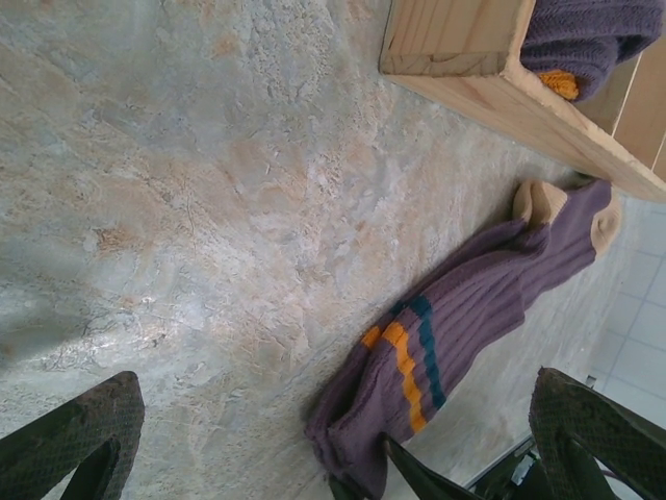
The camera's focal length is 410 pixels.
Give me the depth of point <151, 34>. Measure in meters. Depth: 0.097 meters.
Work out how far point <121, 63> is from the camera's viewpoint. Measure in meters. About 0.094 meters from the camera.
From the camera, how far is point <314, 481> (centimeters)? Approximately 20.3 centimeters.
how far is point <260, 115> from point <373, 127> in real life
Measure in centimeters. That's roughly 5.0 centimeters.
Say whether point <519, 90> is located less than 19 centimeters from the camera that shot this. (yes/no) Yes
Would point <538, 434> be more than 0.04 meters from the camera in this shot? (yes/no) Yes
